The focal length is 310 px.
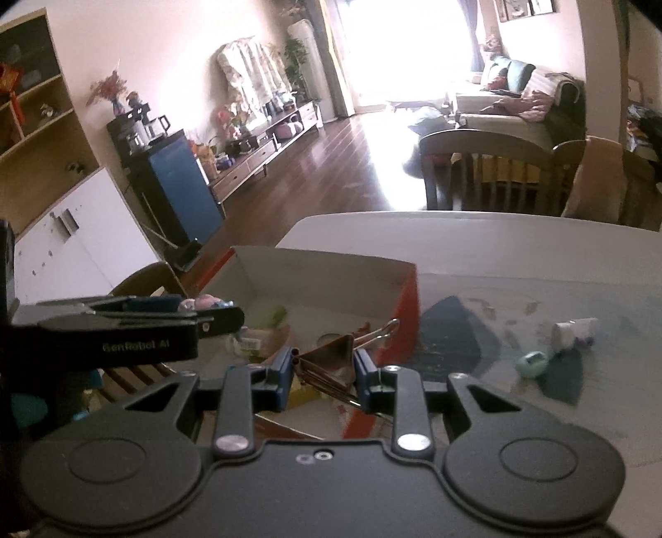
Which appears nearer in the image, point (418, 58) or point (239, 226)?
point (239, 226)

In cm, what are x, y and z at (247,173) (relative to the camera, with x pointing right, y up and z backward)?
(-74.5, 107.0, -277.1)

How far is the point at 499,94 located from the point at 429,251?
8.013ft

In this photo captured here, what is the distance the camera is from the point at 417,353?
0.37 metres

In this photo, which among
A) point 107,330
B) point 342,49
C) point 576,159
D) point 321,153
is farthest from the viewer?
point 342,49

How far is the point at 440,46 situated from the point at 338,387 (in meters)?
4.90

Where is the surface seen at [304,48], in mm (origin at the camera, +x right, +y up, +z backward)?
(-287, 3381, -3465)

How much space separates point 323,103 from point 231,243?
10.392 feet

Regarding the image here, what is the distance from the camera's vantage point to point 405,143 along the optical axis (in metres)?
2.97

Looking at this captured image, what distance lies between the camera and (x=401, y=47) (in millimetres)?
3401

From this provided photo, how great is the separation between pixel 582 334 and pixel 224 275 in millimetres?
511

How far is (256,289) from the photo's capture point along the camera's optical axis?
20.17 inches

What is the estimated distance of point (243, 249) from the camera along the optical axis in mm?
455

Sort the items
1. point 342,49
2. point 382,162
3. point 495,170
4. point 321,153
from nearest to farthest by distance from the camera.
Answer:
point 495,170
point 382,162
point 321,153
point 342,49

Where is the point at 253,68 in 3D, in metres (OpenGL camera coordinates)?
(-0.836, 2.547, -2.923)

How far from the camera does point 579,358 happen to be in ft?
0.93

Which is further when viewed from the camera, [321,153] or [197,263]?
[321,153]

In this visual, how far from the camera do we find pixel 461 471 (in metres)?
0.05

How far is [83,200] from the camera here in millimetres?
1364

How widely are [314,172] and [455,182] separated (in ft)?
4.58

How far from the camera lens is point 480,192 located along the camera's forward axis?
174.2cm

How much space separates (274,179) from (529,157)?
104.65 inches

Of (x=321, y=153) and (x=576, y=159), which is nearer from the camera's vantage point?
(x=576, y=159)
